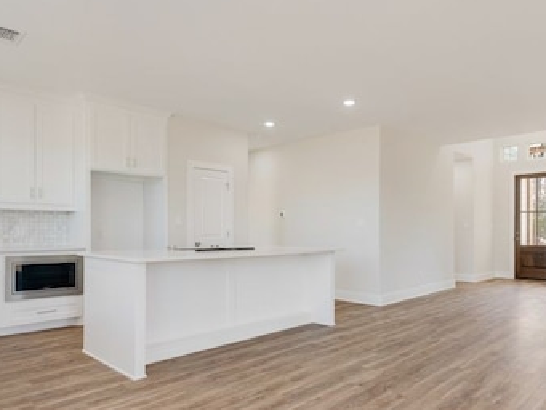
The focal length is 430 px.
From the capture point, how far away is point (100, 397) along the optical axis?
9.40 ft

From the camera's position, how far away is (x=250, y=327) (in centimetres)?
429

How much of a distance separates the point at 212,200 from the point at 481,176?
634 cm

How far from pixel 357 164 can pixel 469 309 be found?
8.57 feet

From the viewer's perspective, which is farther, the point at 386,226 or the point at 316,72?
the point at 386,226

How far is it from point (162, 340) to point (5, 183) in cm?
261

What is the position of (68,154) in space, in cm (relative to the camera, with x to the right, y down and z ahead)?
(-235, -57, 518)

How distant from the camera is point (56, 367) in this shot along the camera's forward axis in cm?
352

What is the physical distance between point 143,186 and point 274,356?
3.43 m

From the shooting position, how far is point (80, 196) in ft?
16.9

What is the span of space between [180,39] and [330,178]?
149 inches

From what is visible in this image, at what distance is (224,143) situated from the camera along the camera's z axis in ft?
21.8

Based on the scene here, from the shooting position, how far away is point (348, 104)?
533 centimetres

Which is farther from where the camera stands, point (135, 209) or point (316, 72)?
point (135, 209)

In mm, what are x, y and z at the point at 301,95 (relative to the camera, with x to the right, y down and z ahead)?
(343, -1245, 5018)

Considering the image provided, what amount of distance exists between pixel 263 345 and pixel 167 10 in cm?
292

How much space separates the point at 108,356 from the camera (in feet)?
11.7

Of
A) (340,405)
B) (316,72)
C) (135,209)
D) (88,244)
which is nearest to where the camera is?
(340,405)

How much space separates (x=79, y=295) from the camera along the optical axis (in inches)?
196

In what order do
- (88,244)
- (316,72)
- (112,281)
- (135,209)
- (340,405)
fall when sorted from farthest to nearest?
(135,209) > (88,244) > (316,72) > (112,281) > (340,405)

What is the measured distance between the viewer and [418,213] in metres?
6.96

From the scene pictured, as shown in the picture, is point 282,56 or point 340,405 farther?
point 282,56

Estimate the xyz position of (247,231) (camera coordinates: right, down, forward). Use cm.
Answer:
(-40, 45, 709)
